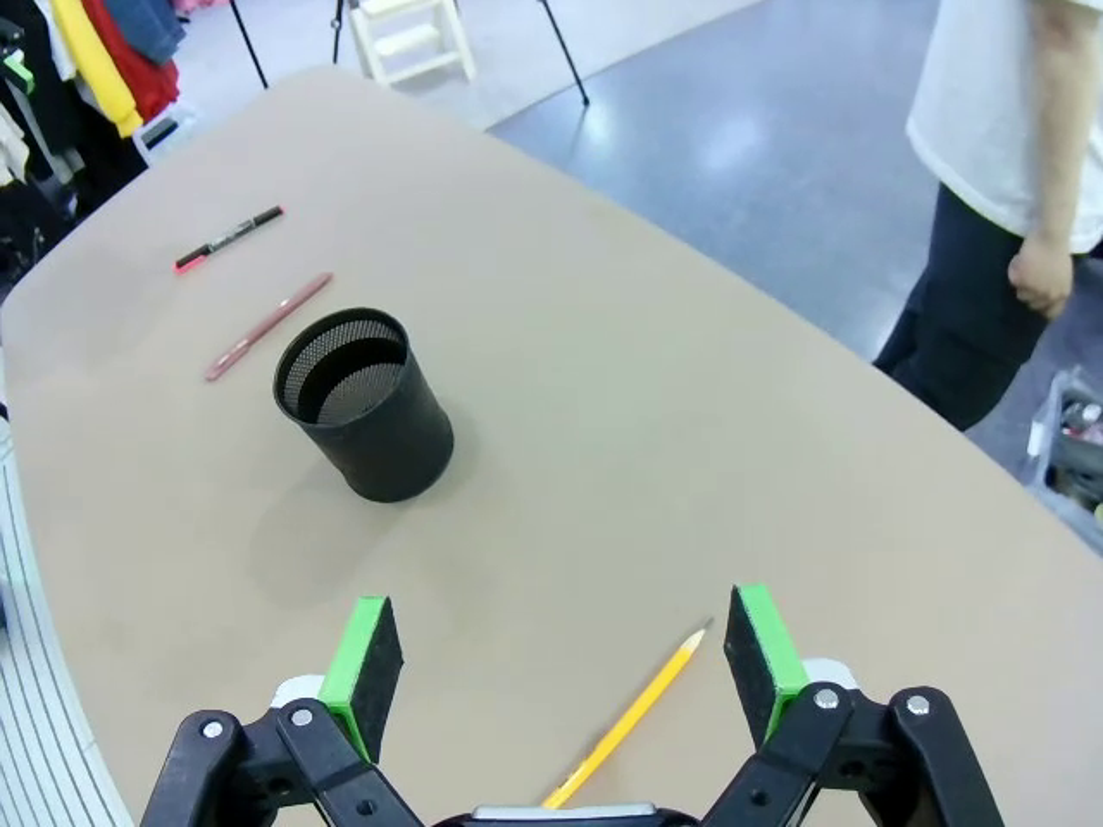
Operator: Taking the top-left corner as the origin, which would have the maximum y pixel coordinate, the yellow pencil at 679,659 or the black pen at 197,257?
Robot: The yellow pencil
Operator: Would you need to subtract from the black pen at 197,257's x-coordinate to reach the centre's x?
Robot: No
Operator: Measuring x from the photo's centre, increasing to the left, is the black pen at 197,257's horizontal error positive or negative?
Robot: Positive
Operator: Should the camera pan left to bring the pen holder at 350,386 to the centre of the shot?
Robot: Yes
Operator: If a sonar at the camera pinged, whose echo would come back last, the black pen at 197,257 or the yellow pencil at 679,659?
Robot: The black pen
